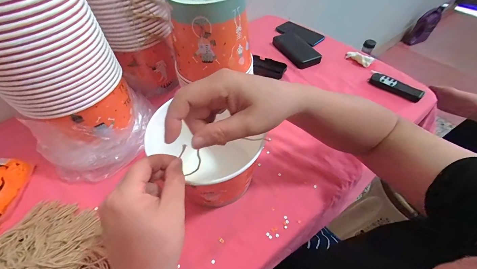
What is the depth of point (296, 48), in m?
0.597
